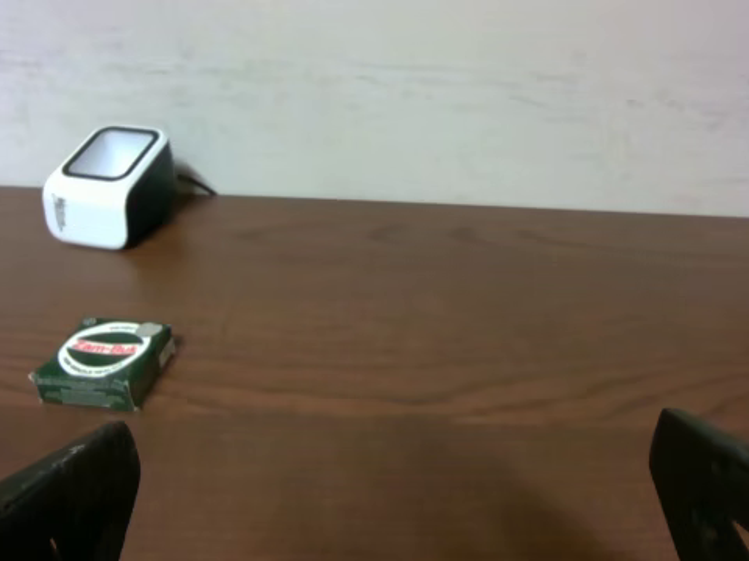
How far ahead along the tool axis is the green ointment box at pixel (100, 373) from the TCP? A rough figure will do.
about 19 cm
Sideways distance, fingertips to the green ointment box? A rough figure will do.
left: 18 cm
